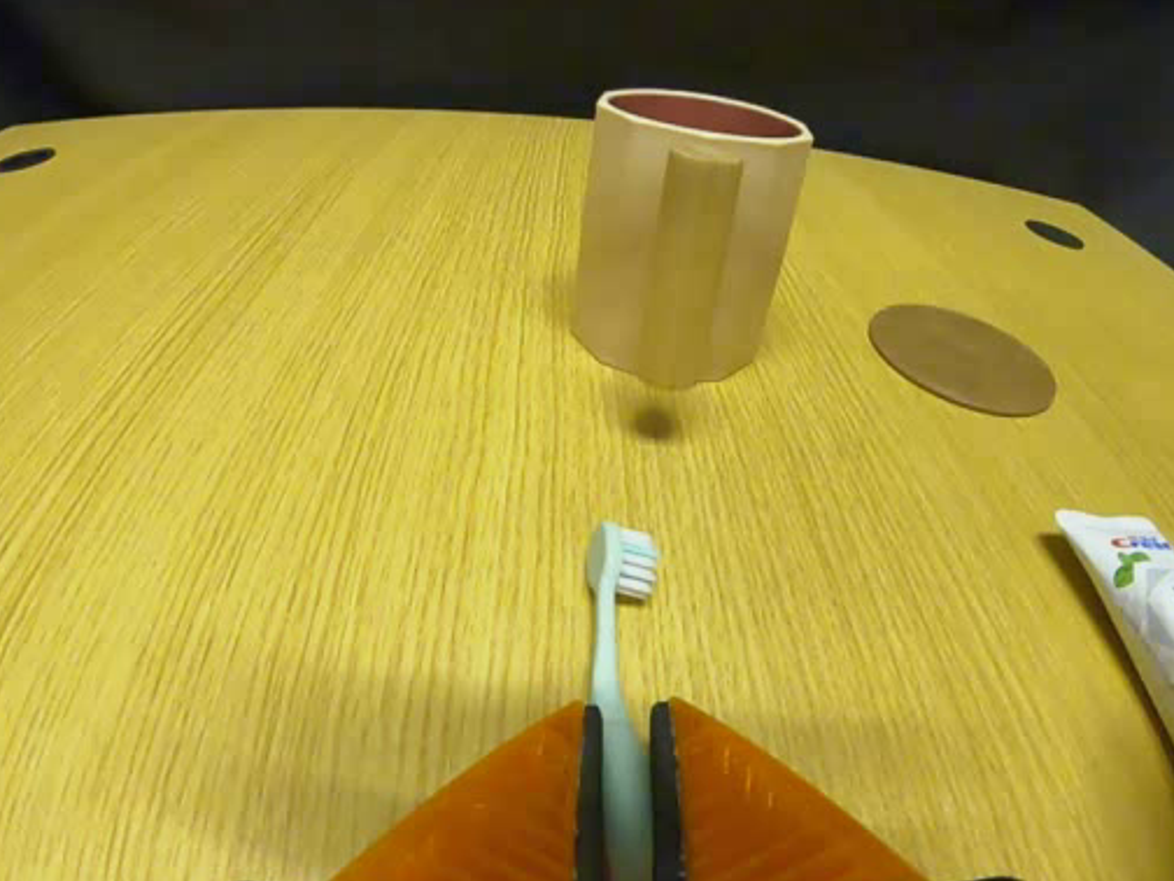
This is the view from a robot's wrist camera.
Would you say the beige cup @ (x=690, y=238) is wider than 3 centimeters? Yes
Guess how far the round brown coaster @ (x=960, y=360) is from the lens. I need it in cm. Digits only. 30.3
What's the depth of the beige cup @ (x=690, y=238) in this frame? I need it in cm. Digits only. 18.5
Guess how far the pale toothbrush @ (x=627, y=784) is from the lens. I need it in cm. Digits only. 12.4
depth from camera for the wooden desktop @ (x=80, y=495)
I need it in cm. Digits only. 17.2
